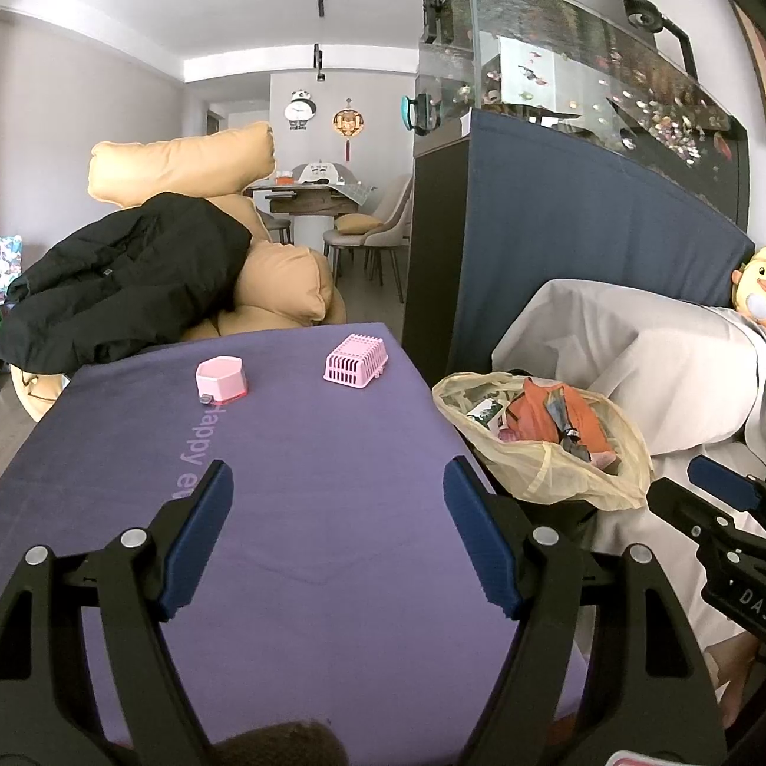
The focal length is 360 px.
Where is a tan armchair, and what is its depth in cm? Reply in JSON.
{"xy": [223, 177], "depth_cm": 99.3}
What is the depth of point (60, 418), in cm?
39.2
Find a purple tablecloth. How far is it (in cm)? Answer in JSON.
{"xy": [281, 501], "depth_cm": 28.6}
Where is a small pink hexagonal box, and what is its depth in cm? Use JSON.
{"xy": [221, 380], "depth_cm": 41.0}
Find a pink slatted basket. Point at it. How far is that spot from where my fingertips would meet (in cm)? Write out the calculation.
Where the fingertips would meet: pixel (335, 470), depth ≈ 13.1 cm
Pink slatted basket: pixel (356, 359), depth ≈ 43.5 cm
Forward = object depth − fingertip depth = 43.5 − 13.1 = 30.4 cm
Right of the fingertips ≈ 2.5 cm
Down from the fingertips ≈ -5.6 cm
Total distance = √(forward² + right² + down²) = √(30.4² + 2.5² + (-5.6)²) = 31.0 cm
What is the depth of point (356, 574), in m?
0.224
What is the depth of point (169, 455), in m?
0.336
